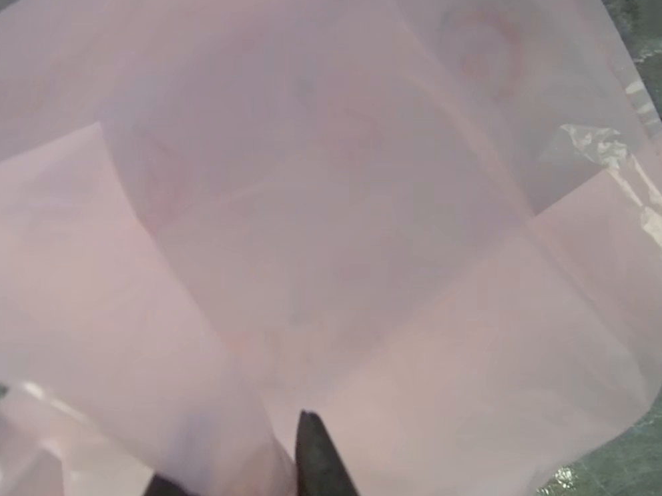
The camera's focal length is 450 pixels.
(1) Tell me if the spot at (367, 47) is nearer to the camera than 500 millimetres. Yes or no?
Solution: Yes.
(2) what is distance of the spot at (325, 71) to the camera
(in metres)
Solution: 0.259
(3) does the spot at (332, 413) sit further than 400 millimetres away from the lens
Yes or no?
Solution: No.
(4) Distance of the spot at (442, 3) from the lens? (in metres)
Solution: 0.256
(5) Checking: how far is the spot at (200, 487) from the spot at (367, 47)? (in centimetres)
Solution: 23.4
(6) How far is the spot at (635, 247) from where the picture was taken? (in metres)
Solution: 0.260
